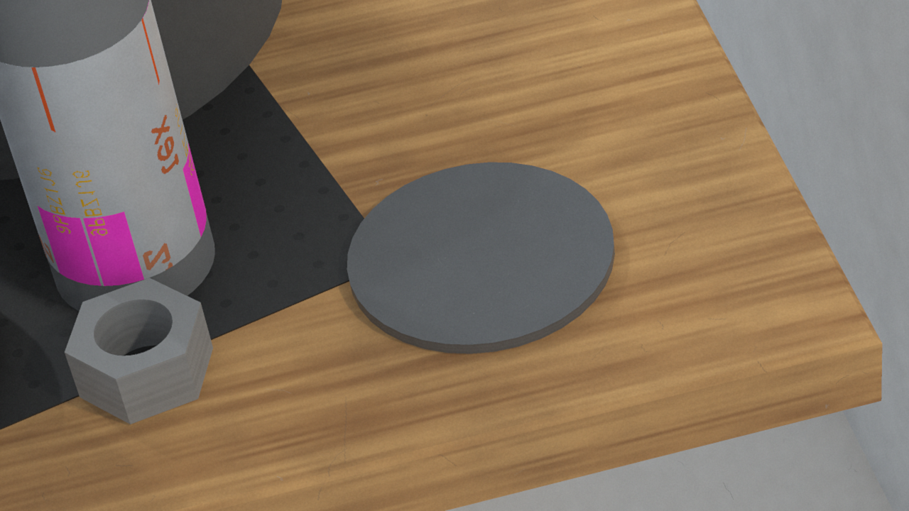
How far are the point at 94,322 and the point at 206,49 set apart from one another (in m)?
0.137

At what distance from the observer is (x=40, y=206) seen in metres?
0.690

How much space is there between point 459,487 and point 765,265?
12.2cm

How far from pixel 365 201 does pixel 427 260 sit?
43mm

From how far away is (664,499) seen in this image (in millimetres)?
1684

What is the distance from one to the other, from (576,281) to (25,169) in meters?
0.176

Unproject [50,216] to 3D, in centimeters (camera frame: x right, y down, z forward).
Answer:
(-12.7, -1.2, 69.0)

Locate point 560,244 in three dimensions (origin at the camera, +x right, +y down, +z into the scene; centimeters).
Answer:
(3.4, -0.4, 70.8)

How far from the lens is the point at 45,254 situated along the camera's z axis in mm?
716

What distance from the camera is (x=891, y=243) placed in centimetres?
148.4

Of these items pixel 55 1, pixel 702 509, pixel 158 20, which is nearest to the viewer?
pixel 55 1

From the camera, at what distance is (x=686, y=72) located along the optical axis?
77.3 centimetres

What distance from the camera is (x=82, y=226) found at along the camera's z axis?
2.252 feet

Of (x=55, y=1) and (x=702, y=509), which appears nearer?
(x=55, y=1)

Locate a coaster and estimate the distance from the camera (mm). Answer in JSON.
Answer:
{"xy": [481, 257], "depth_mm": 708}

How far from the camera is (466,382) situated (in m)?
0.674

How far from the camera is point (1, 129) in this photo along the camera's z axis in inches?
29.84

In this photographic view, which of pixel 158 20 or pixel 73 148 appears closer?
pixel 73 148
